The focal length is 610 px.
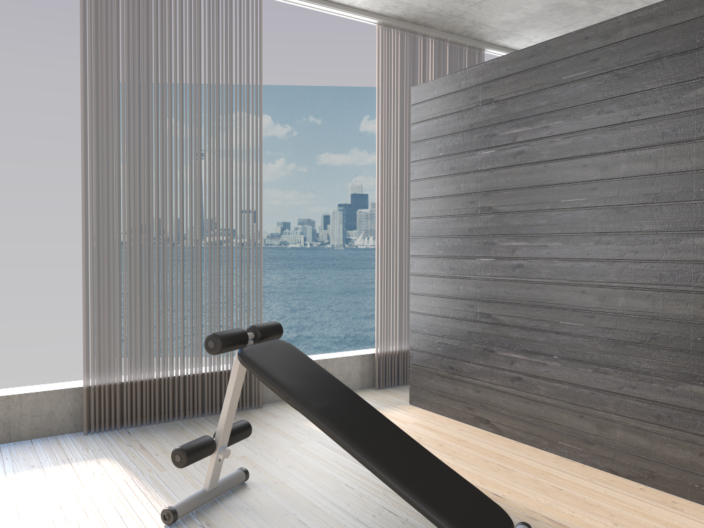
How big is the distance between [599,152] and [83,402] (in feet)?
10.00

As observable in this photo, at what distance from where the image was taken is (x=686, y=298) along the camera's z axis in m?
2.58

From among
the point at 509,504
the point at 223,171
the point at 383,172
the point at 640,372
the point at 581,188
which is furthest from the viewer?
the point at 383,172

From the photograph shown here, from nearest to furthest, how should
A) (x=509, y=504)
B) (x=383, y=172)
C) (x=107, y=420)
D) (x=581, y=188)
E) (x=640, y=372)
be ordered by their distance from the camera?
(x=509, y=504), (x=640, y=372), (x=581, y=188), (x=107, y=420), (x=383, y=172)

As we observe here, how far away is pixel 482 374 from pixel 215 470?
67.4 inches

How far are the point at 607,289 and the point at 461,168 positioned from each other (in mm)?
1201

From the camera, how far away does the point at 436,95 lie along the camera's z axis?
388 centimetres

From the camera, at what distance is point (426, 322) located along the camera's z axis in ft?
13.1

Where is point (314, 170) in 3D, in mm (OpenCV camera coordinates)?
(-2035, -5060, 33116)

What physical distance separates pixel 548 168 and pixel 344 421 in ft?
5.86

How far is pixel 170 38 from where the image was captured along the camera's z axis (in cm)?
366

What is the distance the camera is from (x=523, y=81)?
130 inches

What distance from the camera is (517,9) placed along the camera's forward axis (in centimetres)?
435

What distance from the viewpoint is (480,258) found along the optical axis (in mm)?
3581

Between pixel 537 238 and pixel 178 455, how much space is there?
207cm

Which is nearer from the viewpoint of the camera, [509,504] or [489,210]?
[509,504]

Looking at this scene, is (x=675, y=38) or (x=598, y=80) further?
(x=598, y=80)

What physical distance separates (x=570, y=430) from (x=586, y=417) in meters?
0.13

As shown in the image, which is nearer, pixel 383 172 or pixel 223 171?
pixel 223 171

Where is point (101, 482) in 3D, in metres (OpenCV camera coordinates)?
(-1.14, 0.99, 2.76)

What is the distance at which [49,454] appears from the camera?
3.13 m

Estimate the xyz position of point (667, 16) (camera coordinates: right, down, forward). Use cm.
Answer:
(136, -107, 263)

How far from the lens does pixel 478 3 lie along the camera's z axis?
13.9 feet
